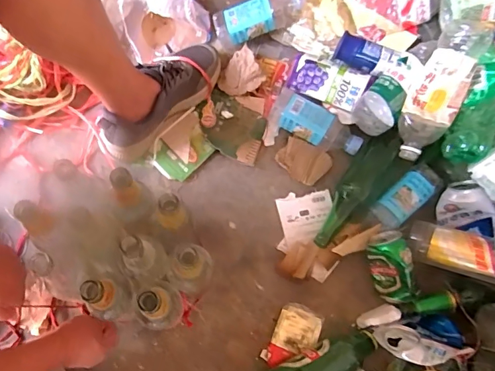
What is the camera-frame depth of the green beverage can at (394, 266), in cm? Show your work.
Opposite edges: (383, 231), (399, 303)
Physical span parallel to the image plane ≈ 12.0 cm
Apparent span = √((399 − 383)² + (303 − 231)²) = 74 px
Focal length ≈ 420 px
Depth = focal length × physical span / apparent span = 420 × 12.0 / 74 = 68.1 cm
